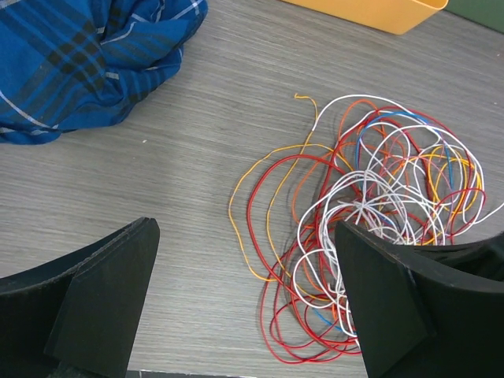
| lateral correction for the yellow bin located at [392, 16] | 15 cm to the right |
| the yellow bin depth along approach from the gripper tips | 27 cm |
